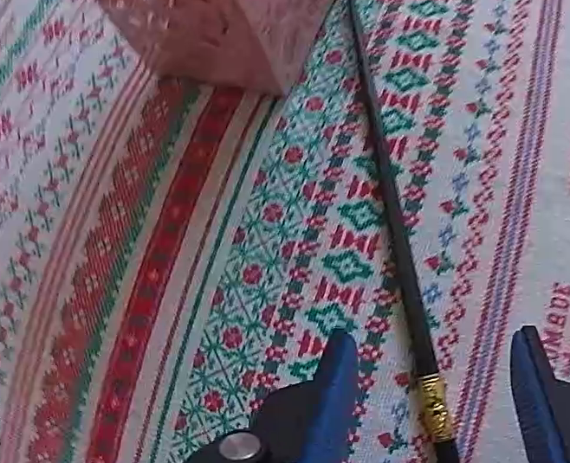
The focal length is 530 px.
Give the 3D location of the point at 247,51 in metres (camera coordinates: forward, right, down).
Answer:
(0.176, -0.015, -0.061)

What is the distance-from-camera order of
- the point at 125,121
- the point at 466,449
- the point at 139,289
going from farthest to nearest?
the point at 125,121
the point at 139,289
the point at 466,449

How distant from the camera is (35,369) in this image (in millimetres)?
200

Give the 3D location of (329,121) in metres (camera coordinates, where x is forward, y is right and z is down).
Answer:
(0.194, 0.016, -0.040)

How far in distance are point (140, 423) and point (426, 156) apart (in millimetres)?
140

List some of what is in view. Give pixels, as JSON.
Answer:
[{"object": "gold band", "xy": [435, 408]}]

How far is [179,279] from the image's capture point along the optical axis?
192 mm

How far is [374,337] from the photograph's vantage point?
16.6cm

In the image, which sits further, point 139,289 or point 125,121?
point 125,121

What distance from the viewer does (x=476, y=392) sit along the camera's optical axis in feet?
0.496

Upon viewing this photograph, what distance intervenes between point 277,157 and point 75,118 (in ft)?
0.350

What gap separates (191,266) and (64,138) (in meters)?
0.096

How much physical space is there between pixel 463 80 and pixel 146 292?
14.1 cm

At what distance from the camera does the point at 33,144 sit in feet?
0.778

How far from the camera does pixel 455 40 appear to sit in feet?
0.620

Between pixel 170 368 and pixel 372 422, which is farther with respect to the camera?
pixel 170 368

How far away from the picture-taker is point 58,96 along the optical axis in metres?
0.242

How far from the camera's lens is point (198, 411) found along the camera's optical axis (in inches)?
6.91
